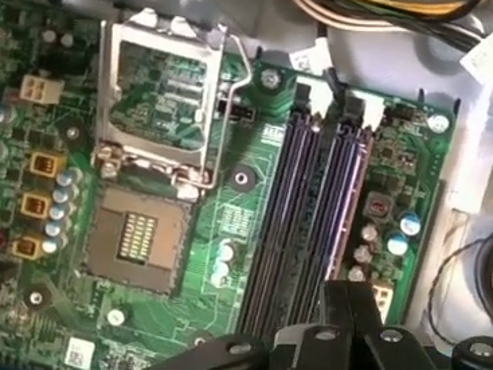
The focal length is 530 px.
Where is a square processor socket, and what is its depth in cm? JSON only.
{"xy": [137, 240], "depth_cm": 22.9}
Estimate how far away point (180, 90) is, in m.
0.224
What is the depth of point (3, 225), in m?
0.231
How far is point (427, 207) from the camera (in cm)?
22.5
